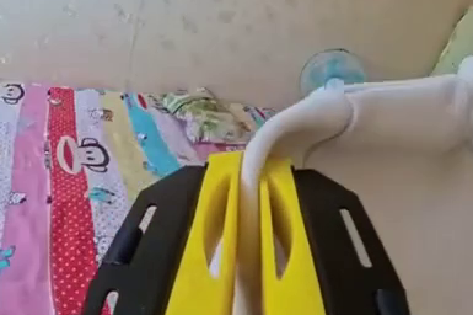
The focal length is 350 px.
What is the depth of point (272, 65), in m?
1.763
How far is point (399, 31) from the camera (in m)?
2.014
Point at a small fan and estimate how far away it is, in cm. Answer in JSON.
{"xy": [329, 67], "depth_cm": 161.4}
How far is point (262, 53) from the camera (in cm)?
169.9
